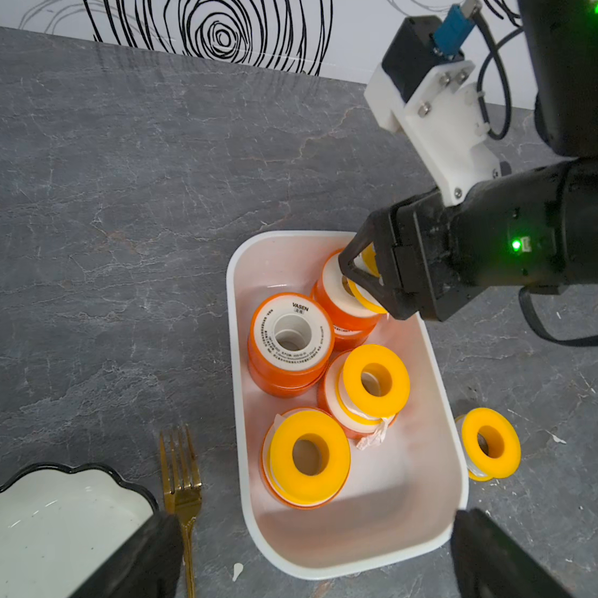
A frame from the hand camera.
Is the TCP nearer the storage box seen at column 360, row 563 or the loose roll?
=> The storage box
